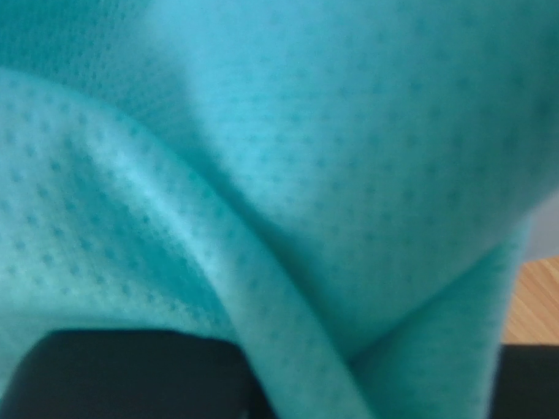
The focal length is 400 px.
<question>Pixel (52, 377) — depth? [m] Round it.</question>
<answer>0.03 metres</answer>
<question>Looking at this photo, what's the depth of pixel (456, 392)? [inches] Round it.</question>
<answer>1 inch</answer>
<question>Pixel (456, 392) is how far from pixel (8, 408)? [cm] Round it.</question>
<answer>3 centimetres</answer>
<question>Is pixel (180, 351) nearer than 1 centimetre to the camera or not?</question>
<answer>Nope</answer>
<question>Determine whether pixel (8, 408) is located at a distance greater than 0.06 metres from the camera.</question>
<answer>Nope</answer>
